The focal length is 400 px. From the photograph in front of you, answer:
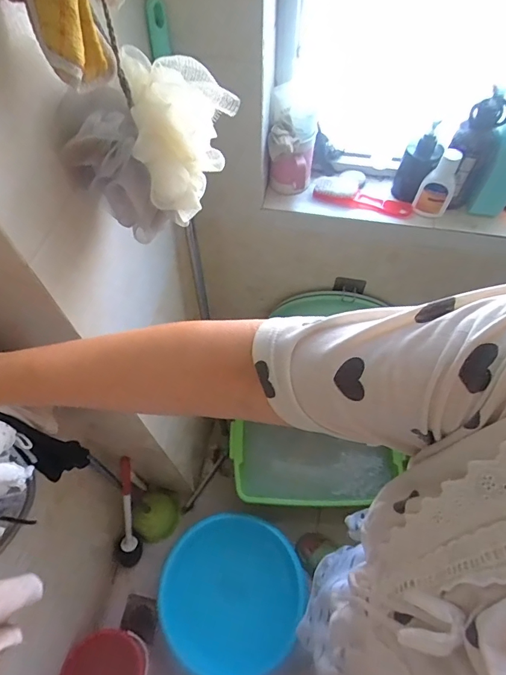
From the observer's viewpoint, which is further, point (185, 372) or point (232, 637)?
point (232, 637)

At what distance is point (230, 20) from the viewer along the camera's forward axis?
0.634 m

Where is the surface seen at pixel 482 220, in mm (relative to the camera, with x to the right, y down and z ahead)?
(443, -224, 780)

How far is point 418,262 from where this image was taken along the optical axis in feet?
2.802

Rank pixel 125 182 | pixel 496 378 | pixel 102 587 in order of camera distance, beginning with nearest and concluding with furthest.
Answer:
pixel 496 378
pixel 125 182
pixel 102 587

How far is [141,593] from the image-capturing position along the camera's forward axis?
1374 millimetres

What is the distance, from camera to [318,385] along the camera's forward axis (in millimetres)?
278

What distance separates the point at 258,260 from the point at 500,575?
0.811 meters

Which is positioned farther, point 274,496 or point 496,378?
point 274,496

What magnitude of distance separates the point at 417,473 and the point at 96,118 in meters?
0.406

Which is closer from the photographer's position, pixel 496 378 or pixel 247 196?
pixel 496 378

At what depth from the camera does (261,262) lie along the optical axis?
954 mm

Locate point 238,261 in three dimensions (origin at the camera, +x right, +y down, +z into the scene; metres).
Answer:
(-0.034, -0.180, 0.962)

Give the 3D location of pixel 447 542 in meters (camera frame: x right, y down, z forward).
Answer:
(0.118, 0.124, 0.246)

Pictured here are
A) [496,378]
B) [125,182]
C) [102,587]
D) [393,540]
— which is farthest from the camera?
[102,587]

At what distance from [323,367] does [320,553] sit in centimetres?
129.7

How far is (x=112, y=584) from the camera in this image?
52.46 inches

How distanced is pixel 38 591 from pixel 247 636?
0.874 meters

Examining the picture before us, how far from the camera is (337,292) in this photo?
968 mm

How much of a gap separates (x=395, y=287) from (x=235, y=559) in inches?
37.43

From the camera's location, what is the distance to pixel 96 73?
0.359 metres

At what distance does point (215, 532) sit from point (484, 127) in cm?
123.7

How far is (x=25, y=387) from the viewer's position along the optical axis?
0.315m
